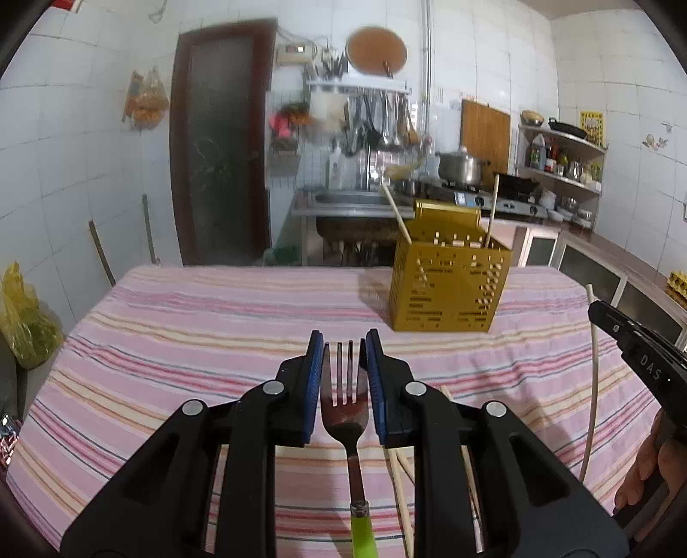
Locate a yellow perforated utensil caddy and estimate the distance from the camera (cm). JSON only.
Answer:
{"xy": [447, 288], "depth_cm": 32.2}

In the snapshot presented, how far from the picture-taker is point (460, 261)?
305 mm

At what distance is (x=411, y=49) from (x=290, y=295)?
1677mm

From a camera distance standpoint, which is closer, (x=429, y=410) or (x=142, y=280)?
(x=429, y=410)

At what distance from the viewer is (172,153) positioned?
127.0cm

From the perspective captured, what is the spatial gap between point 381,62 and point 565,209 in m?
1.67

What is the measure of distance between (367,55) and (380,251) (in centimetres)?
118.0

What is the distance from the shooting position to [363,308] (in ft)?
1.29

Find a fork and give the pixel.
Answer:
(346, 412)

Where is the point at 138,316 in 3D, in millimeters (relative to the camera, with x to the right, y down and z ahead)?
(-313, 66, 313)

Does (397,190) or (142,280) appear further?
(397,190)

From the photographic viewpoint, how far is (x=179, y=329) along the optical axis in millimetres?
308

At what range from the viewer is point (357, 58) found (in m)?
1.16

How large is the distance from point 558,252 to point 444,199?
0.83 m

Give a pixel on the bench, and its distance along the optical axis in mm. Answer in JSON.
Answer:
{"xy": [172, 309], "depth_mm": 342}

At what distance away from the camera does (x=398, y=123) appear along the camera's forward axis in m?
1.32

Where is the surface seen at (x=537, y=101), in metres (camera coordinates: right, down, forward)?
(1.544, -1.366, 1.341)

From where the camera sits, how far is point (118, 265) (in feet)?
3.60

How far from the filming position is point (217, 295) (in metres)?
0.39
